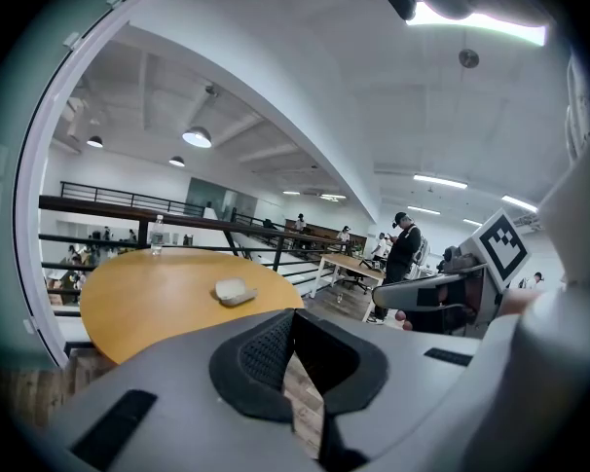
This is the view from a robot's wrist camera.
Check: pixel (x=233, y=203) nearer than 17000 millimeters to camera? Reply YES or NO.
YES
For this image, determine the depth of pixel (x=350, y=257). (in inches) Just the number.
109.8
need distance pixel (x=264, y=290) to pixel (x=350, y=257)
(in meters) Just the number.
2.432
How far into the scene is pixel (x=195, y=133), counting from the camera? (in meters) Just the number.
1.787
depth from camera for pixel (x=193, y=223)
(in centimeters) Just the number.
93.0
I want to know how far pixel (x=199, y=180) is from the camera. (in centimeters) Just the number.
538.4
